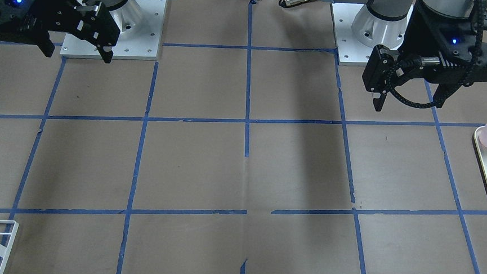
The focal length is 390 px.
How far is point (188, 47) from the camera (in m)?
1.09
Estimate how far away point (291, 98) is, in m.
1.01
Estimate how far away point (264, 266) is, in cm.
79.7
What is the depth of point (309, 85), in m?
1.04
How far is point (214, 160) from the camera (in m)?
0.91
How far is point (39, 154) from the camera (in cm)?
90.1
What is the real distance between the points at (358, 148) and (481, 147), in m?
0.30
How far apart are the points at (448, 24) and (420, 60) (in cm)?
7.7
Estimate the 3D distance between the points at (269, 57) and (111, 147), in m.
0.47
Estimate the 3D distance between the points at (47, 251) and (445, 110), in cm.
97.8
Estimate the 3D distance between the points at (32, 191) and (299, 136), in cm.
60.8
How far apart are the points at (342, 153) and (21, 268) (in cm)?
71.7
